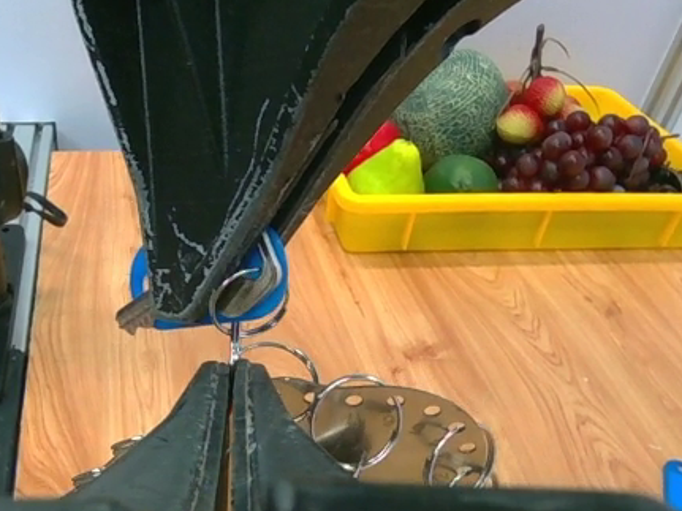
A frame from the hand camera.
the surface at column 396, row 203 camera distance (inches) = 22.2
camera-to-surface at column 206, row 246 distance (inches) = 5.4
range to the surface at column 568, row 396 (inches) = 19.8
the surface at column 537, row 119 depth from viewpoint (inches) = 26.1
sensor-to-surface at column 215, row 296 distance (inches) = 5.5
3D distance between the surface at column 215, row 296 and the surface at column 206, row 246 (inches) = 0.5
the surface at column 342, row 147 depth estimate (inches) = 5.2
